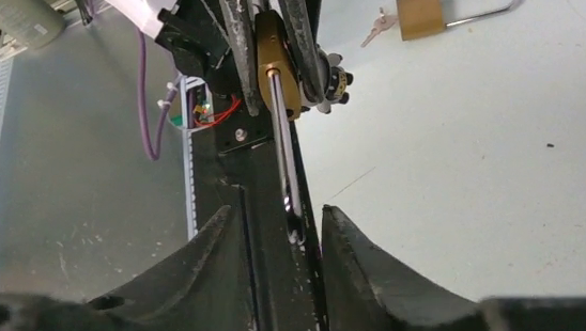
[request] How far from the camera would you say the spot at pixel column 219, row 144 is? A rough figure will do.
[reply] 54cm.
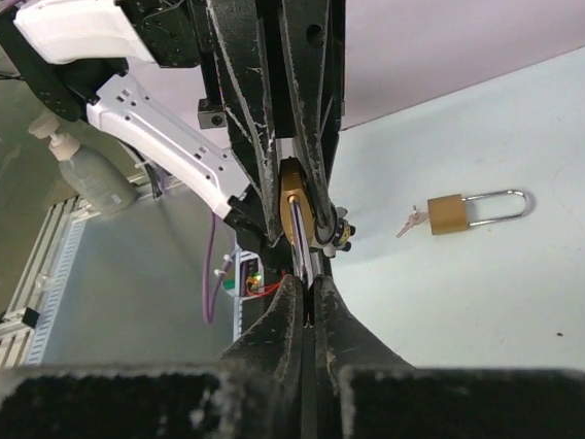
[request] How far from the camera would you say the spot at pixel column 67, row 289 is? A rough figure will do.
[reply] 79cm.
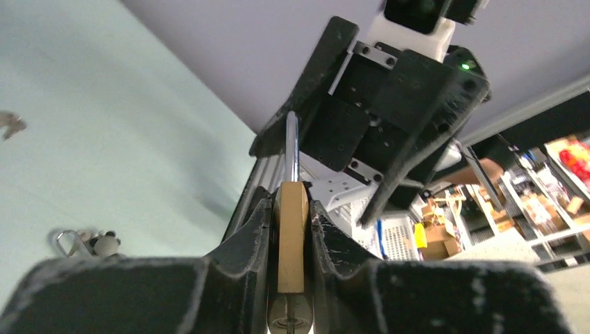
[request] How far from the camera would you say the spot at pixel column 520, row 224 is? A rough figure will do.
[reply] 360cm.
